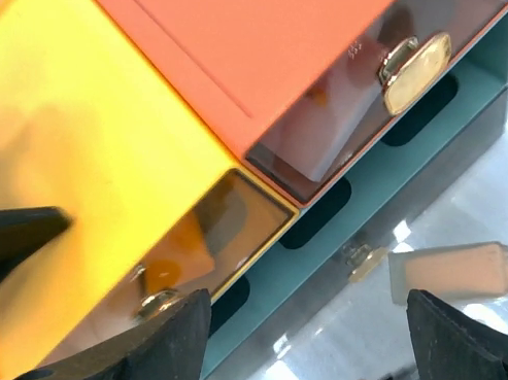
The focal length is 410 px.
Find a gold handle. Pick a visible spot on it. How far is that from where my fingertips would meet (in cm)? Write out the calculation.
Where the fingertips would meet: pixel (306, 299), depth: about 14.9 cm
Gold handle: pixel (415, 61), depth: about 17.1 cm
Forward = object depth - fingertip depth = 17.1 - 14.9 = 2.2 cm
Right of the fingertips: about 4.6 cm
Down from the fingertips: about -9.7 cm
Distance = sqrt(forward^2 + right^2 + down^2) = sqrt(2.2^2 + 4.6^2 + (-9.7)^2) = 11.0 cm
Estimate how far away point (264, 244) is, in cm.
22.5
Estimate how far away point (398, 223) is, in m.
0.340
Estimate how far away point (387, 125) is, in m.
0.216
